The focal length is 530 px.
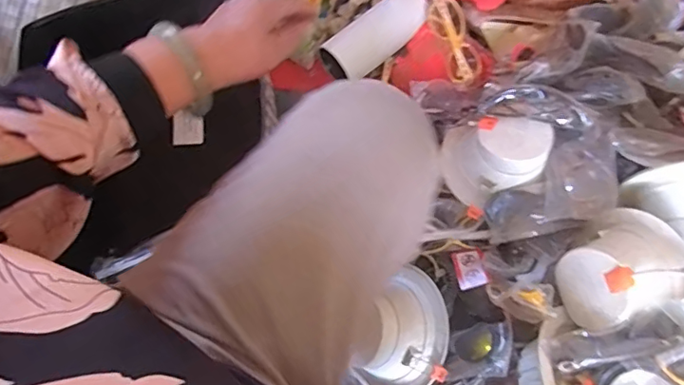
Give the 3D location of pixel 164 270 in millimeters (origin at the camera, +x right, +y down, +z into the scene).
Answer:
(-135, 60, 416)

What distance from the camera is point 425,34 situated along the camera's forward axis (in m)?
0.851

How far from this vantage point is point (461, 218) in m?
0.796

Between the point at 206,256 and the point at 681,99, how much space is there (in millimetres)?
674

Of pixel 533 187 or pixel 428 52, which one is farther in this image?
pixel 428 52

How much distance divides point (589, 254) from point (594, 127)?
0.646 feet

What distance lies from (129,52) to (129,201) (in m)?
0.500

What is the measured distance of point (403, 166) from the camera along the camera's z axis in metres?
0.405

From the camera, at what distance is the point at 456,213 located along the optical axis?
79.8 centimetres

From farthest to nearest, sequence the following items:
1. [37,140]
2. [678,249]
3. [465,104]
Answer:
[465,104] > [678,249] > [37,140]

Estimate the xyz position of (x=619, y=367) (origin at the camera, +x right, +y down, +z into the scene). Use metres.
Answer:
(0.305, 0.191, 0.565)

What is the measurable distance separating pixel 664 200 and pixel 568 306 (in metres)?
0.169

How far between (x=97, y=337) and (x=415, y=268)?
0.534 meters

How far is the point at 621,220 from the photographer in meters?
0.639

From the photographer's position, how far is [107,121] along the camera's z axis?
0.384 meters

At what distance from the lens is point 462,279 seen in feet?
2.461

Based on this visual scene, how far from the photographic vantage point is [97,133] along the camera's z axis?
1.265ft

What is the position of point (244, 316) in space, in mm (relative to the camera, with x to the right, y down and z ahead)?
(-71, 92, 398)

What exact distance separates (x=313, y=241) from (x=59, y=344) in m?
0.186

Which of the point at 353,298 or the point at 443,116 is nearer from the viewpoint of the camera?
the point at 353,298

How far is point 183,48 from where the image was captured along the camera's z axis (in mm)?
430

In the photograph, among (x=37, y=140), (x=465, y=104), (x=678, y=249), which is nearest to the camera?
(x=37, y=140)

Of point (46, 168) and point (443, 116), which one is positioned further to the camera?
point (443, 116)
